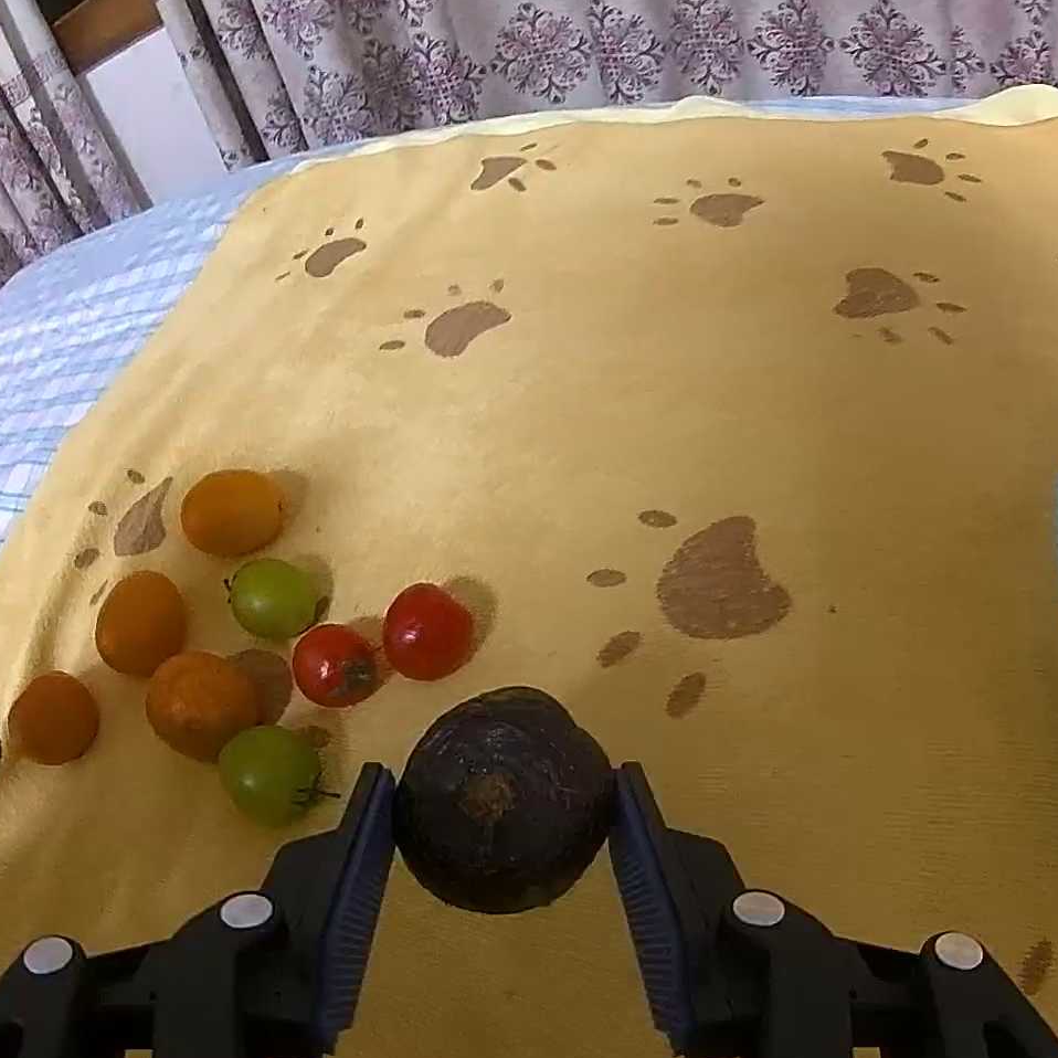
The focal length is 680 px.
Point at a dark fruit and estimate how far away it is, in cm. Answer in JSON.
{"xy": [506, 789], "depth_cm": 10.8}
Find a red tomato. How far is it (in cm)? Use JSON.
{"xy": [426, 639], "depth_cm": 19.6}
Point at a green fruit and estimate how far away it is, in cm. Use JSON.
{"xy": [267, 769], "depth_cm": 18.4}
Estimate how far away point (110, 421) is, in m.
0.347
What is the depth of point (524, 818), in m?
0.106
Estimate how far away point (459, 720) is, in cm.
11.8
